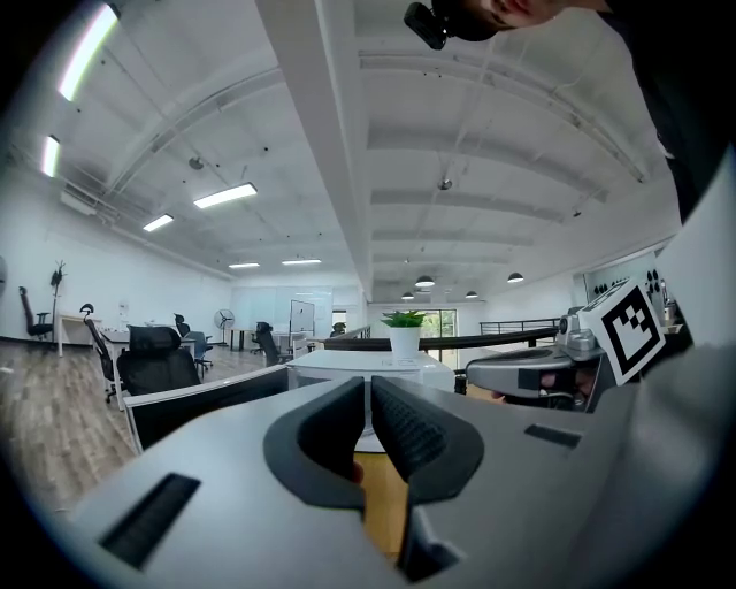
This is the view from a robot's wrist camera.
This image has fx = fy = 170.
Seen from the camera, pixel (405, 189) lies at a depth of 3.39 m.
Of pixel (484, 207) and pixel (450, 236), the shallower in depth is pixel (484, 207).
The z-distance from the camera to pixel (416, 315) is 0.55 m.
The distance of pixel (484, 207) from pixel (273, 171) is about 4.74 m.
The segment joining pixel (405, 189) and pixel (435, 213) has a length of 1.15 m.
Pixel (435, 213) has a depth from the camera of 4.06 m.
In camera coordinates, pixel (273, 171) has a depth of 2.64 m.
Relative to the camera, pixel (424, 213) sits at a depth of 4.10 m.
